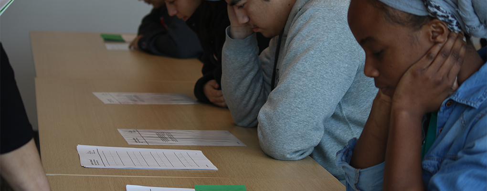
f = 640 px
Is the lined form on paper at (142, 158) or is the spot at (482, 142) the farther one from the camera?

the lined form on paper at (142, 158)

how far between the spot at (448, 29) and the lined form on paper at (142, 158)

roughly 62.6 cm

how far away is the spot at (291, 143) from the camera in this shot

roughly 125.1 cm

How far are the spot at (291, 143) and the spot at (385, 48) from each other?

roughly 35.2 cm

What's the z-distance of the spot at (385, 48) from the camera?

roughly 96.3 cm

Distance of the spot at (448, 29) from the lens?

roughly 92.2 cm

